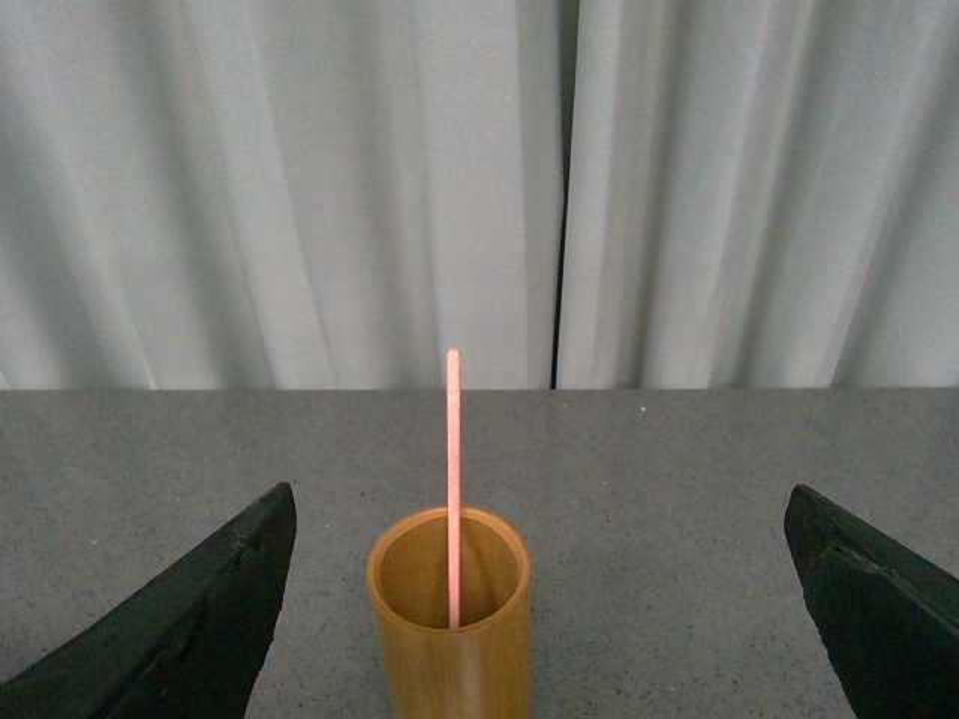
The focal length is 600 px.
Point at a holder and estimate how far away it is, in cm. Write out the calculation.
Location: (450, 643)
Opposite edges: (375, 612), (528, 612)
Size in pixels = 528 - 375 = 153 px
True size ≈ 7.0 cm
Depth = focal length * true size / size in pixels = 600 * 7.0 / 153 = 27.5 cm
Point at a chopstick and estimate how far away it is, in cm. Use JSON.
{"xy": [453, 465], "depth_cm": 31.3}
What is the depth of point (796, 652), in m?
0.382
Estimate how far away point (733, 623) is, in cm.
40.2
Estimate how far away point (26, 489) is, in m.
0.546
